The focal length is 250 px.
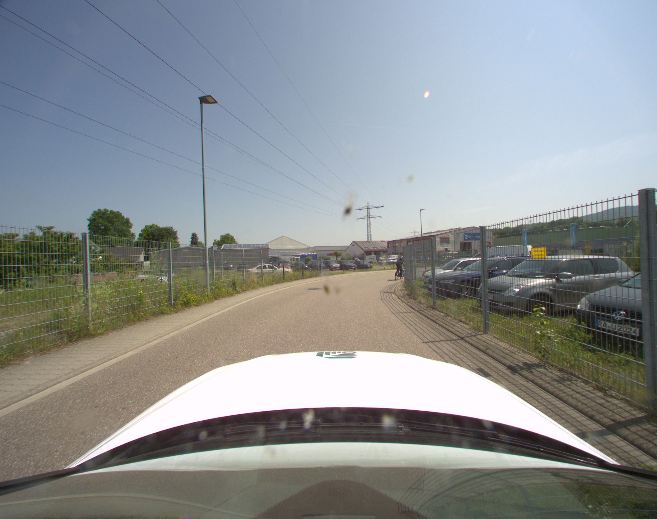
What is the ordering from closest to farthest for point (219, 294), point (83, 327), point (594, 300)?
point (594, 300) < point (83, 327) < point (219, 294)

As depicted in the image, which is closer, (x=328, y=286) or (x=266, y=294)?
(x=266, y=294)

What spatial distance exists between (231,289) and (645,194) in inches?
448

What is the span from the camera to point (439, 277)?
6.83 meters

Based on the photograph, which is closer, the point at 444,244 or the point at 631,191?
the point at 631,191

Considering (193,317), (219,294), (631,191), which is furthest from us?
(219,294)

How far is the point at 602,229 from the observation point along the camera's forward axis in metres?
64.9

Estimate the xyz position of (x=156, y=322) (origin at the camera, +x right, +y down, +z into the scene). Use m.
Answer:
(-4.33, 1.56, 6.02)

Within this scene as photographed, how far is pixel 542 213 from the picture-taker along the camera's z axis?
344 centimetres

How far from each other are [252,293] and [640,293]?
37.2 feet

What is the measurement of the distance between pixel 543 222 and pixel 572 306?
3.76 ft

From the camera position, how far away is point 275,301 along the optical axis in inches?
363

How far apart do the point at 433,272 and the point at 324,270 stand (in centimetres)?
1521

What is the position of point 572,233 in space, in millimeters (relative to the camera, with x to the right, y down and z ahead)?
(54309, -5474, 55686)

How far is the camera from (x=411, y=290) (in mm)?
9772

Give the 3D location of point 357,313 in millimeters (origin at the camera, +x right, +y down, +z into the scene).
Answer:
(677, 1557, 6939)

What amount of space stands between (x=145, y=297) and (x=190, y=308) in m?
1.73

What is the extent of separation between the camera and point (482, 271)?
15.8ft

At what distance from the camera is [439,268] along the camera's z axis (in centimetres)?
686

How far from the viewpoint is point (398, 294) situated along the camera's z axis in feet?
34.4

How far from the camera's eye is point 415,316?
6543mm

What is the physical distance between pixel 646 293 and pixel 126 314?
8816 millimetres

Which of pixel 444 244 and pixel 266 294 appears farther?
pixel 266 294
